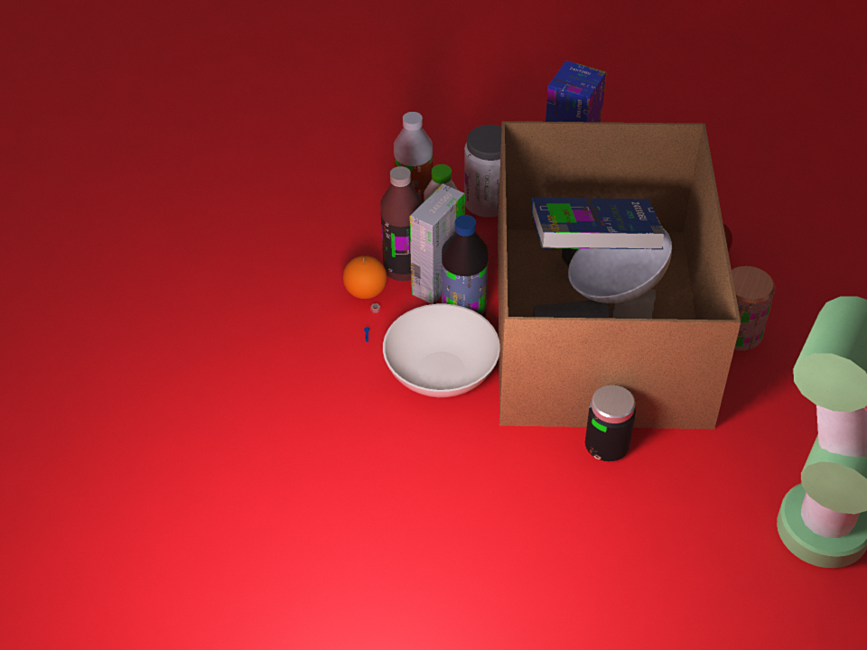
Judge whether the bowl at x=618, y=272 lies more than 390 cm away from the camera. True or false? false
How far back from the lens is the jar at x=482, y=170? 205 cm
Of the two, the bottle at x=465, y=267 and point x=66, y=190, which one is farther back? point x=66, y=190
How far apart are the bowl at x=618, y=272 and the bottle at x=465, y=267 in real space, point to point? 24 cm
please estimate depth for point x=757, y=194 216 cm
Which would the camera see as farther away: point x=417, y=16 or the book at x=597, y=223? point x=417, y=16
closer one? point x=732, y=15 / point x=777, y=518 point x=777, y=518
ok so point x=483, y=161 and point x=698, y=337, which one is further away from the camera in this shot point x=483, y=161
